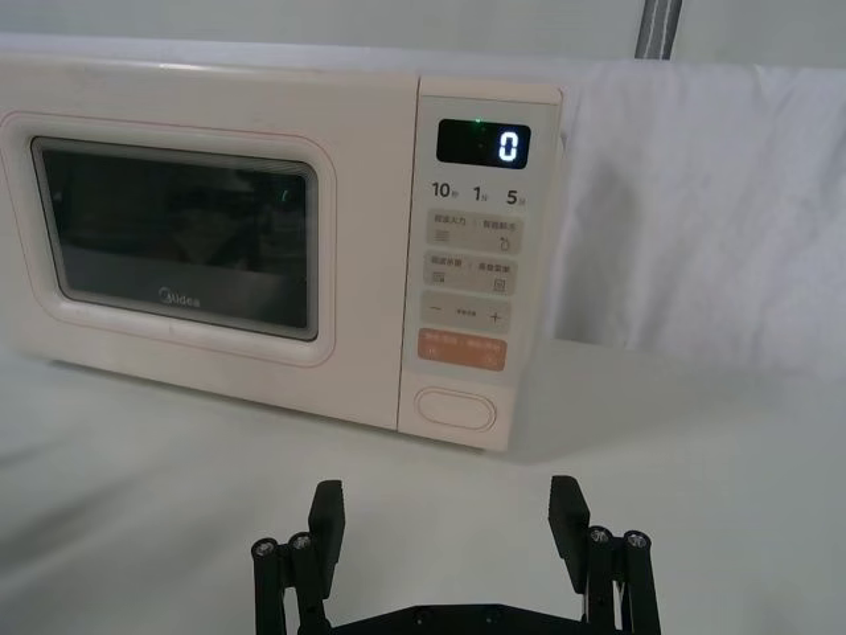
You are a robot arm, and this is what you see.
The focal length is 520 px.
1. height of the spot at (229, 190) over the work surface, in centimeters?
17.3cm.
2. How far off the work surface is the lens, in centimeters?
24.3cm.
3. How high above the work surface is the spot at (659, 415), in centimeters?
0.0cm.
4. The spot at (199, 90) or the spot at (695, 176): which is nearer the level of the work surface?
The spot at (695, 176).
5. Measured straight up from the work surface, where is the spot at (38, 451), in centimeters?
0.0cm.
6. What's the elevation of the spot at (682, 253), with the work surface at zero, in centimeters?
9.4cm.
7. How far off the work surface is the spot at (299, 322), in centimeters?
8.4cm.
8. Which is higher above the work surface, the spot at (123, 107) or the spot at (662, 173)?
The spot at (123, 107).
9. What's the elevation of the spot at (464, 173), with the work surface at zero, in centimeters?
20.1cm.
